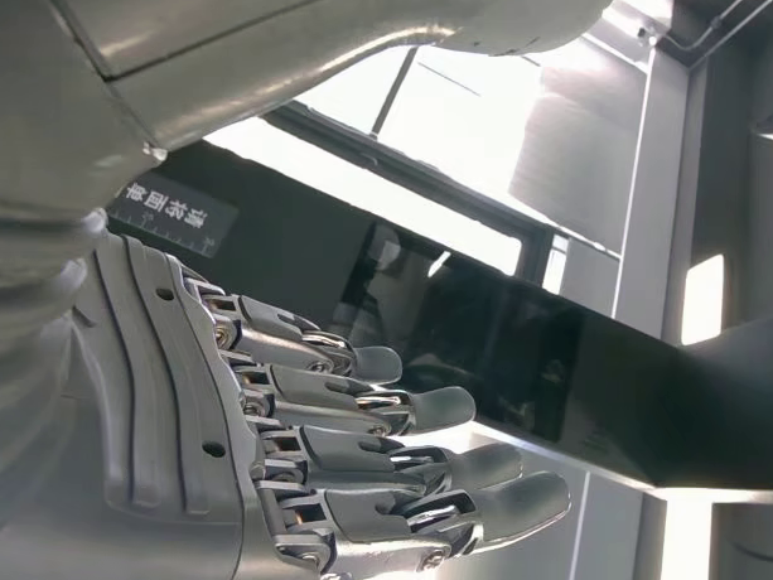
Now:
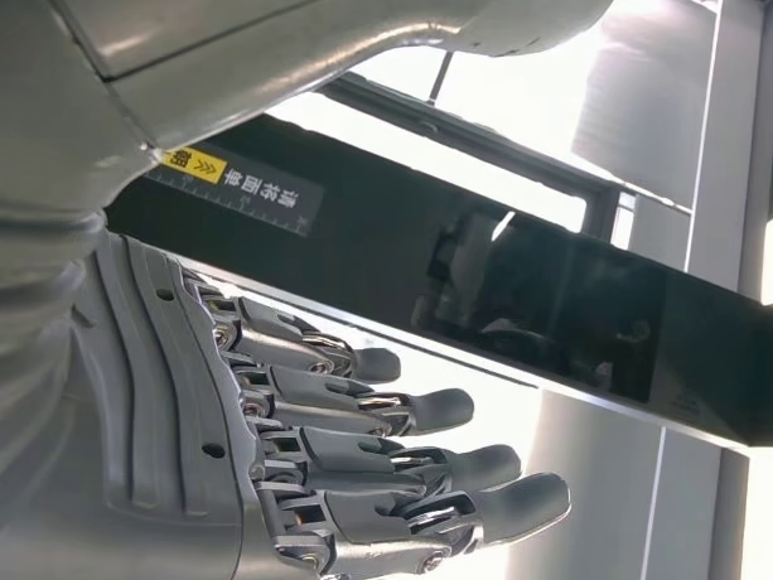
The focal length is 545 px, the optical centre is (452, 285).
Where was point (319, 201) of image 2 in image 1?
[231, 222]
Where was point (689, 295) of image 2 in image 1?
[603, 337]
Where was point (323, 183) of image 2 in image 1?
[239, 205]
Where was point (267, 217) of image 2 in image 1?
[171, 235]
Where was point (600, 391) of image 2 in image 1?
[520, 431]
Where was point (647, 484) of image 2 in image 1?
[572, 525]
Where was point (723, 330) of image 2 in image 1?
[633, 371]
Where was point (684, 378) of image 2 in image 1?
[594, 418]
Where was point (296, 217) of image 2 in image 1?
[203, 237]
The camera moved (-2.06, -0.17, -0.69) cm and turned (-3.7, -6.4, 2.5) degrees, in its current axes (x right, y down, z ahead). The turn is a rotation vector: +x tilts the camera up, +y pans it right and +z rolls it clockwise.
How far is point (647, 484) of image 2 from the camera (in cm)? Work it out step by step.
Same point in image 1: (572, 525)
Lens distortion: small
With the camera's turn undone = (572, 525) rotated by (3.7, 6.4, -2.5) degrees = (643, 484)
Parallax in x = 643 - 647 = -4 px, too small to triangulate
Estimated depth ≈ 191.7 cm
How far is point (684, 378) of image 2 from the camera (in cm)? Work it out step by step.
Same point in image 1: (594, 418)
Lens distortion: small
With the camera's turn undone = (594, 418) rotated by (3.7, 6.4, -2.5) degrees = (664, 378)
Parallax in x = 664 - 684 = -20 px
Pixels from centre = 664 - 452 = 212 px
Depth = (focal length × move right - pixels from centre × move ahead) / parallax = (545 × (-2.06) - 212 × (-0.69)) / (-20) = (-1122.7 - (-146.28)) / (-20) = -976.42 / (-20) = 48.8 cm
